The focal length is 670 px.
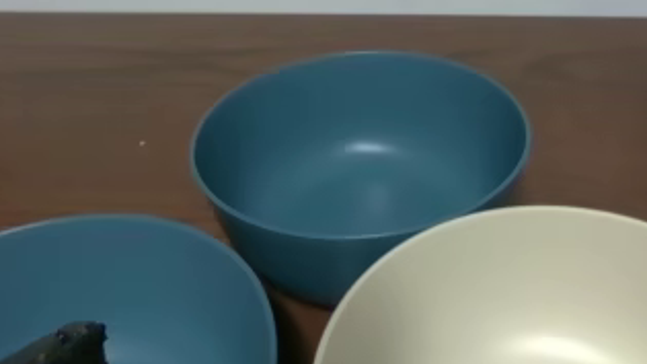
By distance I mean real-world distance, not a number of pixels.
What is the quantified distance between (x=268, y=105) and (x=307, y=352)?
14.8 centimetres

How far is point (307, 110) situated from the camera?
0.407 m

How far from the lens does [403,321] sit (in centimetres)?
26.3

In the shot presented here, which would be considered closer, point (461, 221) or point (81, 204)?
point (461, 221)

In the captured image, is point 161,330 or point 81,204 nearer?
point 161,330

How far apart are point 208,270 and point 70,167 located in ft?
0.686

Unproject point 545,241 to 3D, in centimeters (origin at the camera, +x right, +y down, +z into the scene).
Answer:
(9.3, 2.5, 27.2)

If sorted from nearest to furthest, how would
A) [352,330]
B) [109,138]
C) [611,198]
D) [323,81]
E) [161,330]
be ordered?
[352,330], [161,330], [611,198], [323,81], [109,138]

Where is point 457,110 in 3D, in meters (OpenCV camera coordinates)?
(0.079, -0.042, 0.383)

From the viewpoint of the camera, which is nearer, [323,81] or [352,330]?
[352,330]

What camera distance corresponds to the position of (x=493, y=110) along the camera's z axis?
0.356 metres

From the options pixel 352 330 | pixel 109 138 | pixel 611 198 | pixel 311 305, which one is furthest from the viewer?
pixel 109 138

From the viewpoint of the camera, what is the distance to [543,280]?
277 millimetres

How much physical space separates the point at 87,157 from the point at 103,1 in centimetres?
25.4

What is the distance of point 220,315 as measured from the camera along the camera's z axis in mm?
281

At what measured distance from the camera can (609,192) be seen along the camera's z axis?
373 millimetres

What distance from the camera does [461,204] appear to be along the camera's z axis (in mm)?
373

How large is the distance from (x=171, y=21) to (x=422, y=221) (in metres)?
0.366

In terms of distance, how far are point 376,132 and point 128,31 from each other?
311mm

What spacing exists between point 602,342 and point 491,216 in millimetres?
71

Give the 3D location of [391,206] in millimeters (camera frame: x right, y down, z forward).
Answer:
(40, 14, 386)

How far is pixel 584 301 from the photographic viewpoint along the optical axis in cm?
27.3

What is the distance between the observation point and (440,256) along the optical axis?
269 millimetres
